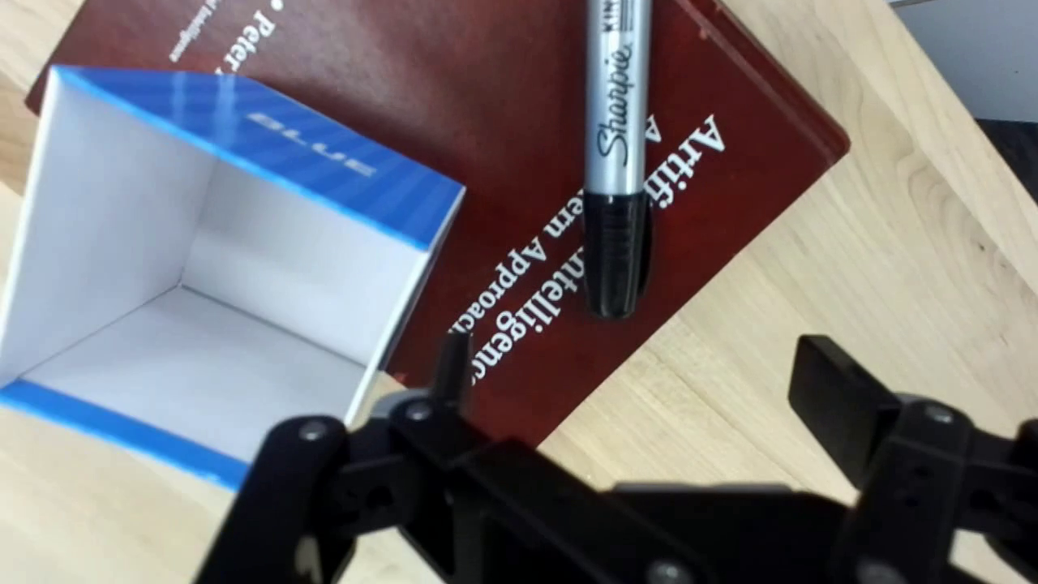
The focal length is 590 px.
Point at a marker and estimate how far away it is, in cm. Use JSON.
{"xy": [606, 238], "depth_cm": 21.4}
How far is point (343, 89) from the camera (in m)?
0.217
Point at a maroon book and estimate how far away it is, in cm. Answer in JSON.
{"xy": [448, 78], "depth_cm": 21.6}
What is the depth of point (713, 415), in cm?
30.4
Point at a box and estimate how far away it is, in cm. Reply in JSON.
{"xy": [232, 229], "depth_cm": 23.2}
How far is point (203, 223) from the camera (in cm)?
23.2
